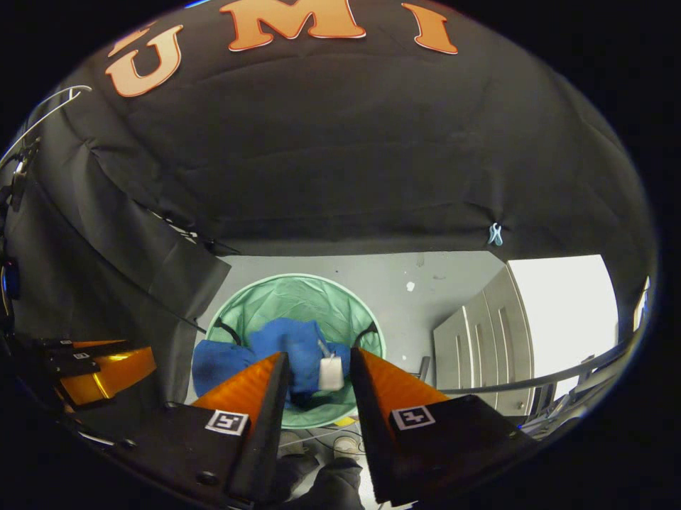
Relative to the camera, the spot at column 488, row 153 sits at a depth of 70 centimeters.
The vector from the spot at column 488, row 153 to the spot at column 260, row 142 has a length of 87 centimeters.
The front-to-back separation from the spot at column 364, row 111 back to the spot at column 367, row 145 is 11 centimeters.
